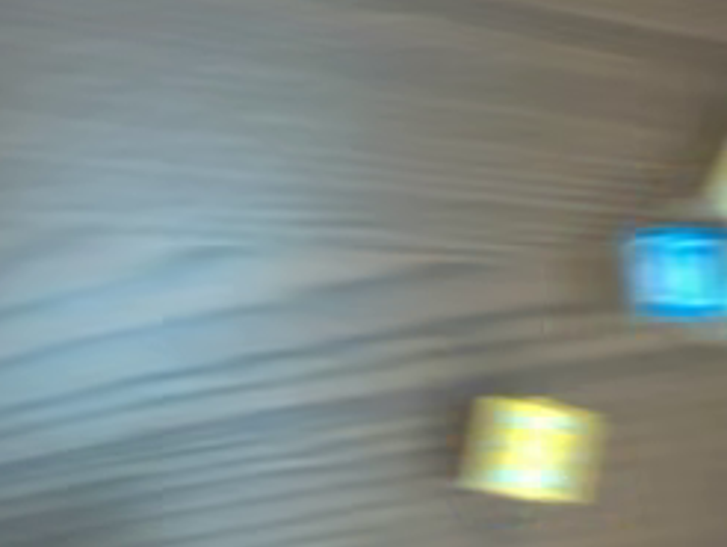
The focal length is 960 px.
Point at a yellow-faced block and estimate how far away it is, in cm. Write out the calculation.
Position in the image: (533, 456)
Endpoints: (524, 496), (543, 401)
Apparent size = √((543 − 524)² + (496 − 401)²) = 97 px
True size ≈ 3.1 cm
Depth = focal length × true size ÷ apparent size = 960 × 3.1 ÷ 97 = 30.7 cm
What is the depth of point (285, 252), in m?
0.30
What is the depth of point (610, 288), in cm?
35.7
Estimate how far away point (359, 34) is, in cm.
31.4
